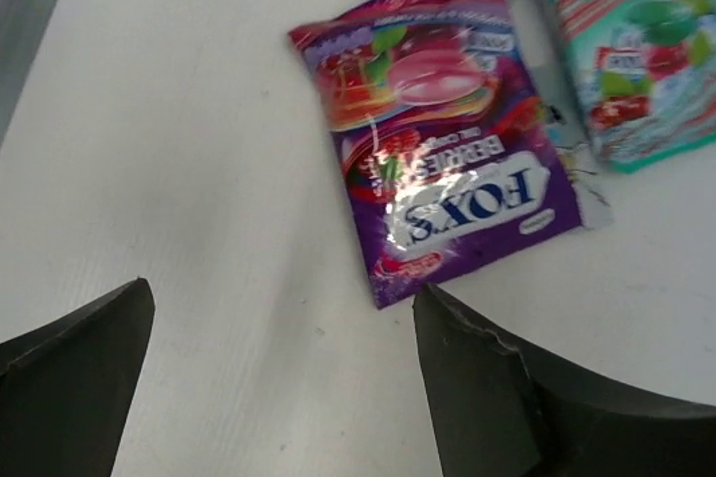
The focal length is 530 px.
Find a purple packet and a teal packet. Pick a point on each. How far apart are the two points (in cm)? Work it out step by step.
Purple packet: at (457, 182), depth ≈ 28.7 cm
Teal packet: at (642, 8), depth ≈ 31.3 cm
Gap across the image ≈ 16.2 cm
Depth gap = 31.3 - 28.7 = 2.6 cm
Total distance = √(gap across the image² + depth gap²) = √(16.2² + 2.6²) = 16.4 cm
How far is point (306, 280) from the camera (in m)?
0.303
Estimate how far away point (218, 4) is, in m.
0.320
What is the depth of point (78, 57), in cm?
30.8
